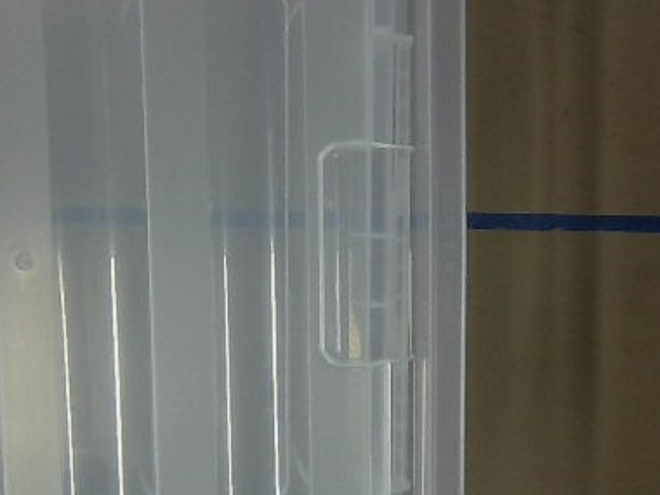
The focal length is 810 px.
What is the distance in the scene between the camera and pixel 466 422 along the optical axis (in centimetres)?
49.8

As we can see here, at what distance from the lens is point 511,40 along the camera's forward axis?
0.489 metres

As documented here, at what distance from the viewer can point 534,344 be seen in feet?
1.634

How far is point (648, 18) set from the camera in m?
0.492

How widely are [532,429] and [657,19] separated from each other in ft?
0.841

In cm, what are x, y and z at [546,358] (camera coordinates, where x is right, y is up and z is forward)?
(13.2, -6.8, 49.9)

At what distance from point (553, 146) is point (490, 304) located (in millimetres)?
102

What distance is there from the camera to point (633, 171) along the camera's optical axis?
1.626 feet

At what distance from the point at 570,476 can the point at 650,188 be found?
7.21 inches

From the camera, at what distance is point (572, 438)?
0.501 metres

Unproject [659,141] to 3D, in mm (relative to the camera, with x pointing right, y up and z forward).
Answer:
(196, 63, 495)

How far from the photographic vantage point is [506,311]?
497 mm

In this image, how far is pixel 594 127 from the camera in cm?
49.3

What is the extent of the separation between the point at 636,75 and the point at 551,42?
55mm

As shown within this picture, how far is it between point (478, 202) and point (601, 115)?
89 millimetres

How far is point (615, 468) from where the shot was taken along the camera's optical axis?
1.651 ft

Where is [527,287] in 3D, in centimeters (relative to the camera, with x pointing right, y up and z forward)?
(12.0, -2.5, 49.6)
